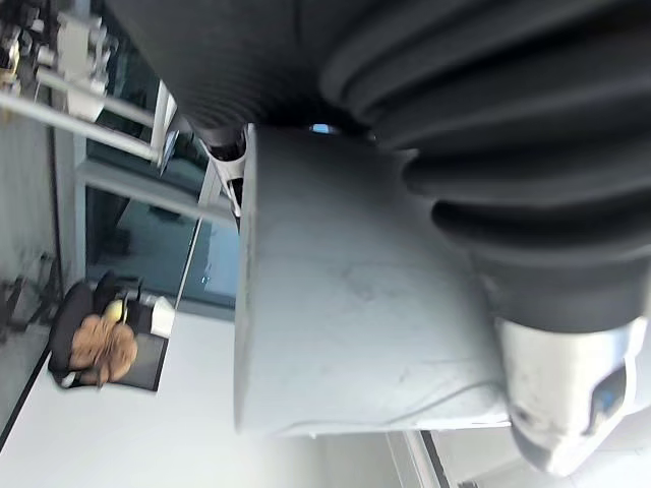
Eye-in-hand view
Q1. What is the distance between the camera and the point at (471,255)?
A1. I'd say 6.7 cm.

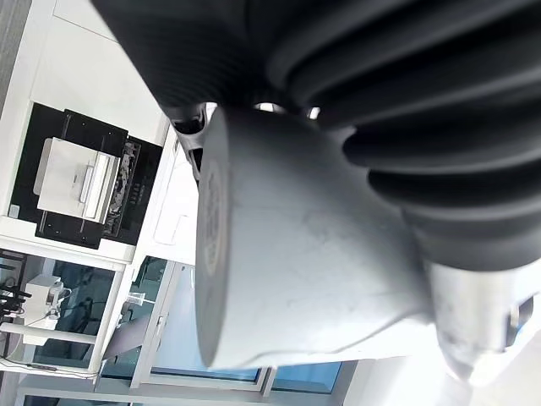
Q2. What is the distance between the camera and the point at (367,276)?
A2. I'd say 7.2 cm.

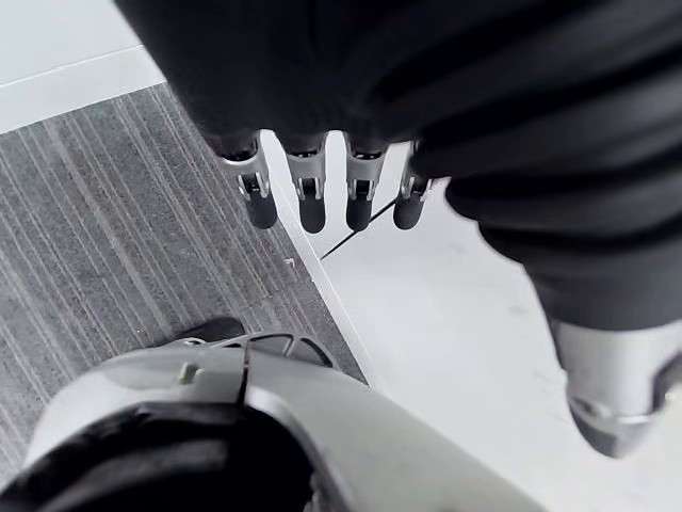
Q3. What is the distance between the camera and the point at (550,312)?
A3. I'd say 8.9 cm.

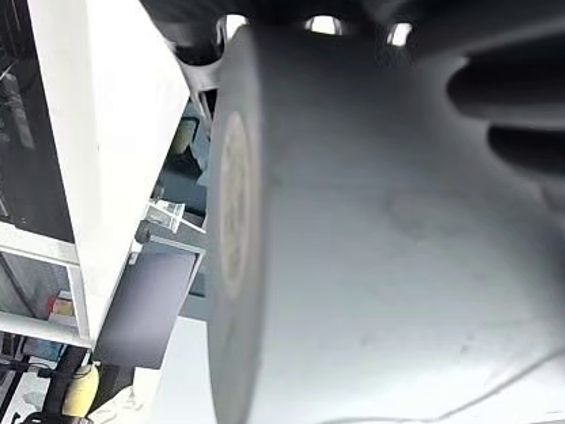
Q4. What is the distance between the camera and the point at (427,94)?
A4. I'd say 7.2 cm.

